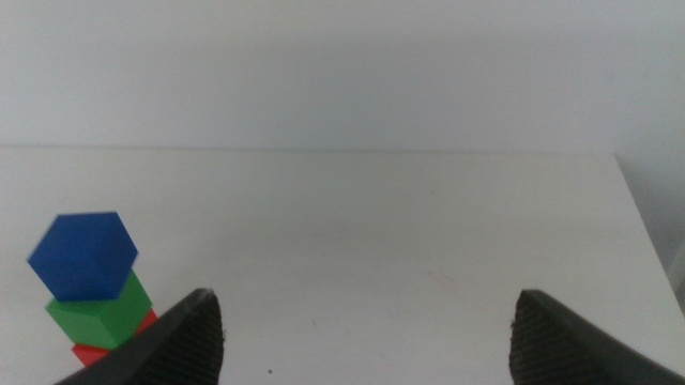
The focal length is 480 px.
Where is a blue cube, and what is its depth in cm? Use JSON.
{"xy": [81, 258], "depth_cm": 35.8}
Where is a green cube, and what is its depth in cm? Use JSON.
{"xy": [99, 324], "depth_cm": 37.5}
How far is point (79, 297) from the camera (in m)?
0.382
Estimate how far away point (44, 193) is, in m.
0.649
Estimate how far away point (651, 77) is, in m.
0.563
